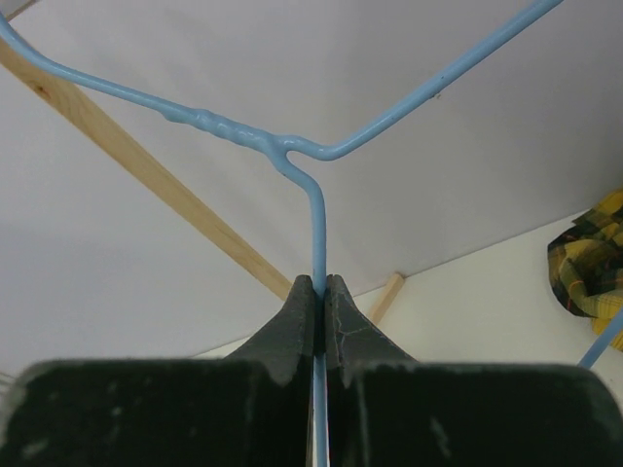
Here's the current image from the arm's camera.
I'm trying to figure out if the point at (65, 244) or the point at (153, 92) is closer to the camera. Which?
(1) the point at (65, 244) (2) the point at (153, 92)
=> (2)
For this photo, is the point at (61, 272) or the point at (170, 128) closer to the camera?
(1) the point at (170, 128) (2) the point at (61, 272)
=> (1)
whether the point at (561, 167) is farther from the viewer than the point at (485, 233)
(1) Yes (2) No
=> (2)
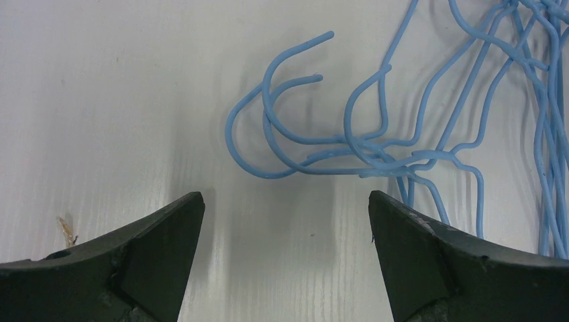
For this photo, is the point at (471, 306) or the point at (255, 190) closer to the camera?
(1) the point at (255, 190) (2) the point at (471, 306)
=> (2)
whether the point at (470, 66) is farther from the viewer than the point at (133, 105)
(1) Yes (2) No
=> (1)
